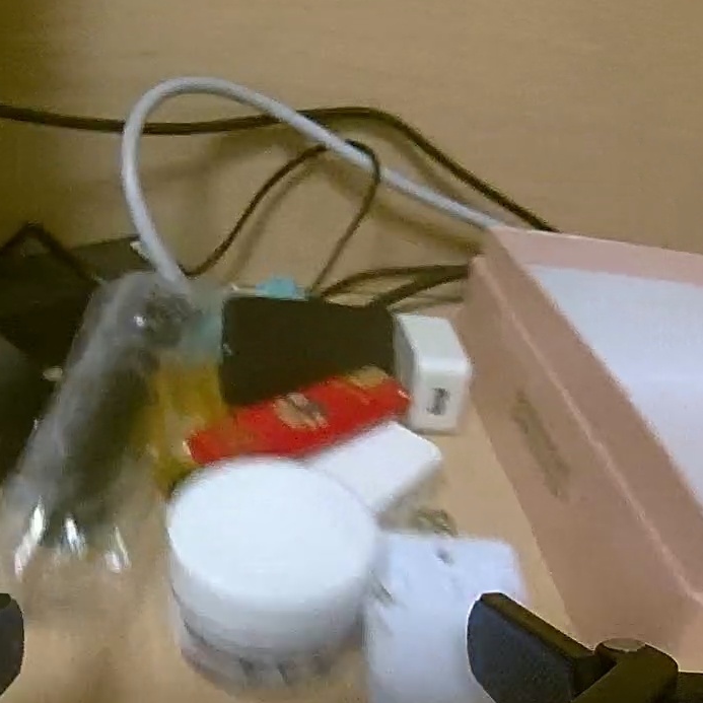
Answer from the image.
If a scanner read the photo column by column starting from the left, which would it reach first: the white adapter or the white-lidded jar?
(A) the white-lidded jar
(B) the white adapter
(A)
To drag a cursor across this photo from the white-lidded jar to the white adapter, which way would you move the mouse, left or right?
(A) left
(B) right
(B)
